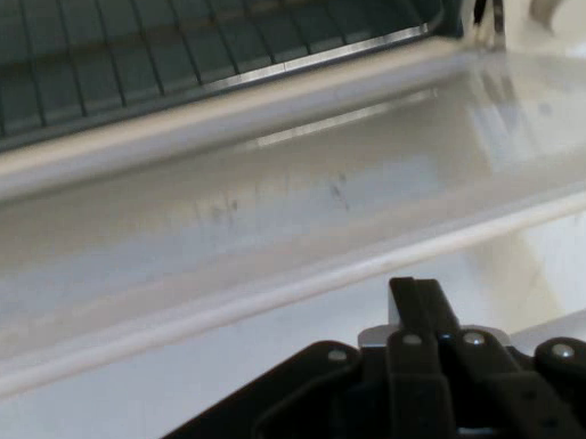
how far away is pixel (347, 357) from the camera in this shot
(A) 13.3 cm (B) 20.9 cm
A
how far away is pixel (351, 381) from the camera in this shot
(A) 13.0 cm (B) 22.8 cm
A
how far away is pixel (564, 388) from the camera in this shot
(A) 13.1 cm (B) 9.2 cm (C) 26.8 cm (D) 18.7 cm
A
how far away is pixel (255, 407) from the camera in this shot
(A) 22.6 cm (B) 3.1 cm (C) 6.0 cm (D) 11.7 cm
D
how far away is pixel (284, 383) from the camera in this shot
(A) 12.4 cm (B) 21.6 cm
A
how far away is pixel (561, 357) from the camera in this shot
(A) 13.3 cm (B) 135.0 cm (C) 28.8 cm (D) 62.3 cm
A
